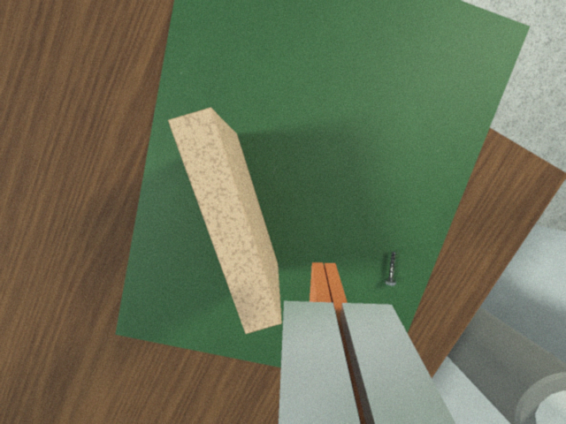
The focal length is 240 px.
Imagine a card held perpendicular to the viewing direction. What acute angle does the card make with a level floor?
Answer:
11 degrees
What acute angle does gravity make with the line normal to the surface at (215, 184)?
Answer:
0 degrees
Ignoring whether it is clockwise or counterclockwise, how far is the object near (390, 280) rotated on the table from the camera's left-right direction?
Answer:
89 degrees
